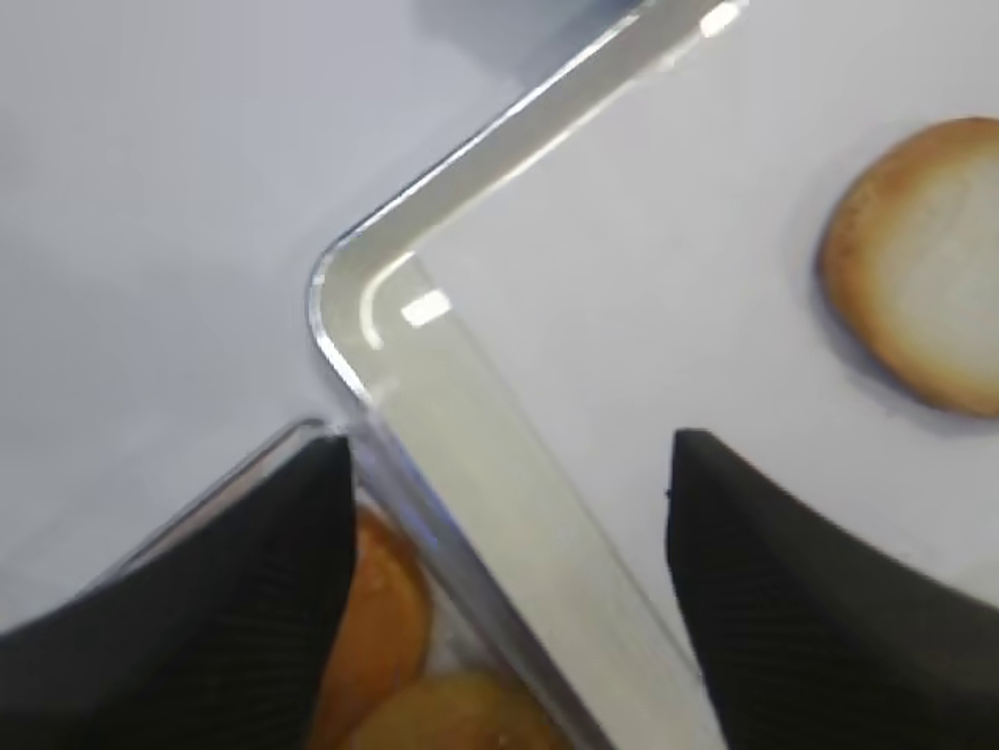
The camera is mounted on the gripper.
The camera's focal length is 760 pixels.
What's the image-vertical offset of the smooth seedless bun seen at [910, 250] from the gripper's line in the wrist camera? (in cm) up by 0.4 cm
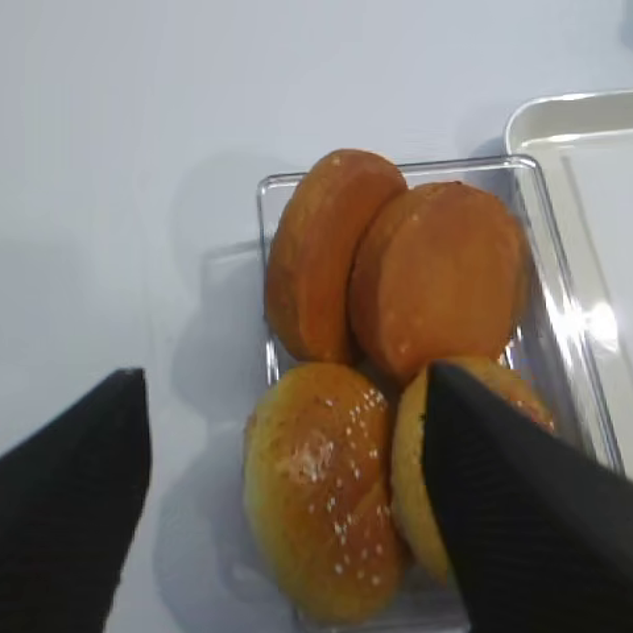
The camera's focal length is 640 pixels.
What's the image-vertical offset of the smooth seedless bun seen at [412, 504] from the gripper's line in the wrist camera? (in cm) down by 8.8 cm
